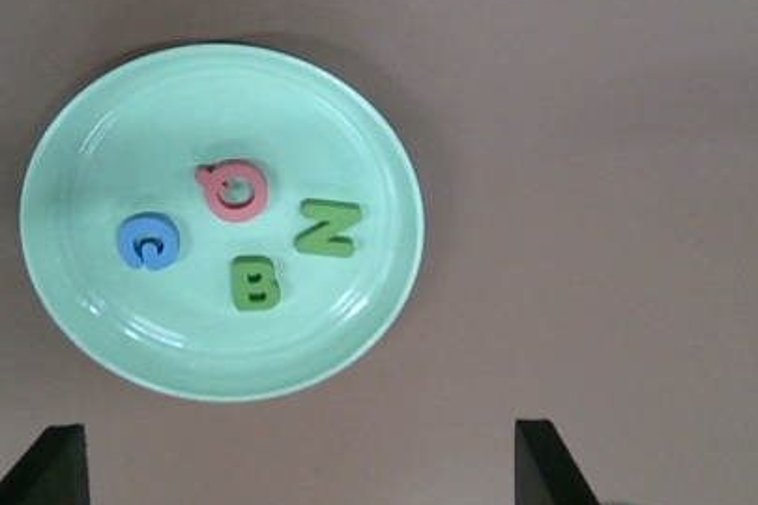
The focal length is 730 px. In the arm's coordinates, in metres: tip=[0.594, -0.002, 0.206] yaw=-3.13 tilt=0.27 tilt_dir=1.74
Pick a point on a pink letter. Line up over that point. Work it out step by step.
Pink letter: pixel (233, 191)
Spot straight below the gripper: (302, 131)
Gap right in the image: about -0.036 m
Gap up in the image: about -0.032 m
Image right, in the arm's axes = (cos(yaw), sin(yaw)) = (cos(-3.13), sin(-3.13)) = (-1.000, -0.012)
Image up, in the arm's axes = (-sin(yaw), cos(yaw)) = (0.012, -1.000)
Move = gap right * image right + gap up * image up = -0.036 * (-1.000, -0.012) + (-0.032) * (0.012, -1.000) = (0.036, 0.032) m
Goal = tip + move = (0.594, -0.002) + (0.036, 0.032) = (0.630, 0.030) m
Distance to move = sqrt(0.036^2 + 0.032^2) = 0.048 m
Already lined up (within 0.02 m)? 0.048 >= 0.02, so no
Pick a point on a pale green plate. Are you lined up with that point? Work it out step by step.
Pale green plate: pixel (287, 101)
Spot straight below the gripper: (302, 131)
Gap right in the image: about -0.007 m
Gap up in the image: about 0.016 m
Image right, in the arm's axes = (cos(yaw), sin(yaw)) = (cos(-3.13), sin(-3.13)) = (-1.000, -0.012)
Image up, in the arm's axes = (-sin(yaw), cos(yaw)) = (0.012, -1.000)
Move = gap right * image right + gap up * image up = -0.007 * (-1.000, -0.012) + 0.016 * (0.012, -1.000) = (0.007, -0.016) m
Goal = tip + move = (0.594, -0.002) + (0.007, -0.016) = (0.601, -0.018) m
Distance to move = sqrt(0.007^2 + (-0.016)^2) = 0.017 m
Lined up (within 0.02 m)? 0.017 < 0.02, so yes
